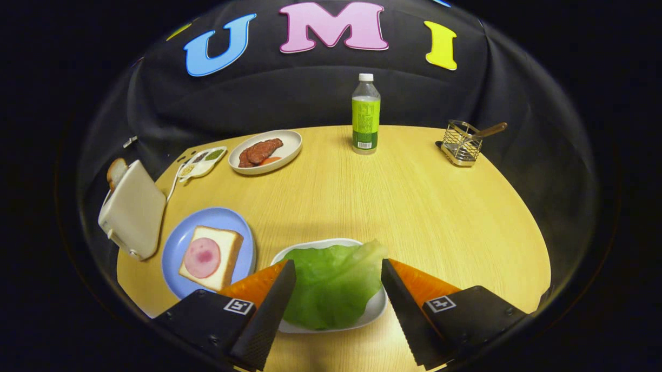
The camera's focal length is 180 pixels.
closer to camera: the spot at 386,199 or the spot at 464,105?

the spot at 386,199

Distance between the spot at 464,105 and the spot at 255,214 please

about 90.9cm

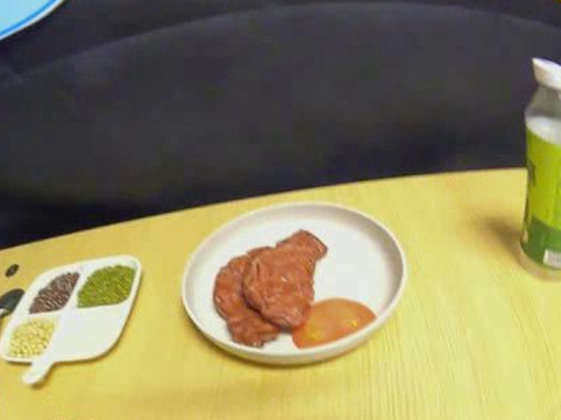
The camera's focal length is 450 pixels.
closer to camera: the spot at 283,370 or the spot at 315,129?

the spot at 283,370

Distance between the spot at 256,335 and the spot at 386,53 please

about 42.0cm

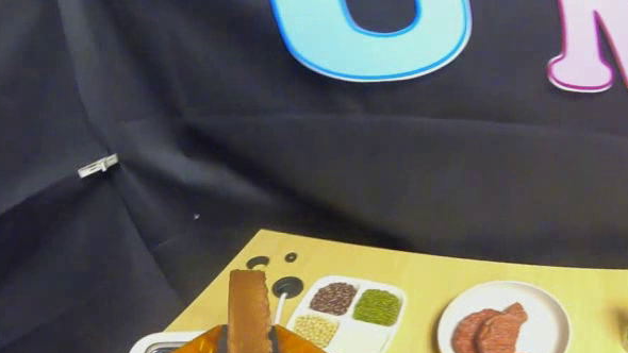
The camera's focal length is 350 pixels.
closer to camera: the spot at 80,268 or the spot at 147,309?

the spot at 80,268

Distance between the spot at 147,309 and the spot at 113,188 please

about 41.7cm

